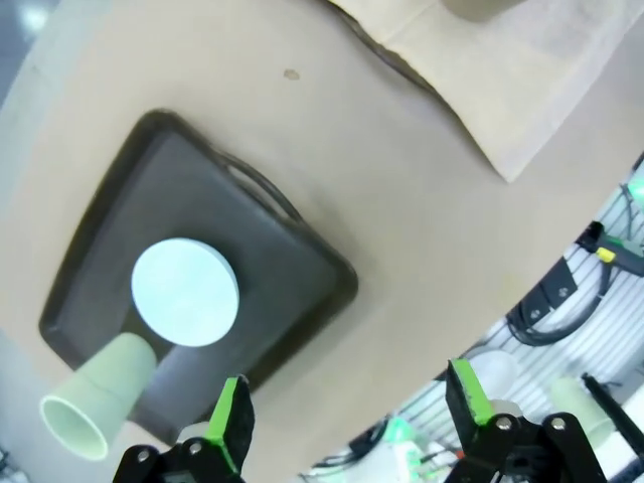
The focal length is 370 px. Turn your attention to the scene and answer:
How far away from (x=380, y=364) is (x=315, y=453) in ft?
0.609

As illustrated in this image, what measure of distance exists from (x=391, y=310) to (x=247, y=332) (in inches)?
6.63

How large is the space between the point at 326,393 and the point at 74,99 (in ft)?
1.590

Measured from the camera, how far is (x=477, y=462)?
0.071 meters

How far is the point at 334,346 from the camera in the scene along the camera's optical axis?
418 millimetres

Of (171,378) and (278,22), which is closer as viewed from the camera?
(278,22)

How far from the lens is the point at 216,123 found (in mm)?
350

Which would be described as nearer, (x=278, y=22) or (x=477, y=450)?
(x=477, y=450)

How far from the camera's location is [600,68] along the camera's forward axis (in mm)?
301

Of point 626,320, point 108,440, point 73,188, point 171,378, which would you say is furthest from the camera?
point 626,320

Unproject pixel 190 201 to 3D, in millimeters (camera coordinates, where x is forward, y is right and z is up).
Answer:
(372, -140, 49)

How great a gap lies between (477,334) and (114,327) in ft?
1.521

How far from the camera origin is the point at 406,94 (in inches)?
13.11

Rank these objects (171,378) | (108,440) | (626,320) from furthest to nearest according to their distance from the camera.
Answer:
(626,320) → (171,378) → (108,440)

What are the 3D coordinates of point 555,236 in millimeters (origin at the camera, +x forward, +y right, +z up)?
(365, 272, 12)

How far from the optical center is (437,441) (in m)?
0.634

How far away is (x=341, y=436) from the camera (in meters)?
0.463

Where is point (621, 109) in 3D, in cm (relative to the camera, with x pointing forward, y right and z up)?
(31.2, 36.5, 16.8)

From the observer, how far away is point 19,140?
0.360m

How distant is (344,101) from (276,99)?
0.222 feet

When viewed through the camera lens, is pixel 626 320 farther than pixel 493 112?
Yes

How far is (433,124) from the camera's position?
0.340 meters

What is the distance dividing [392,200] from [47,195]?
1.417ft
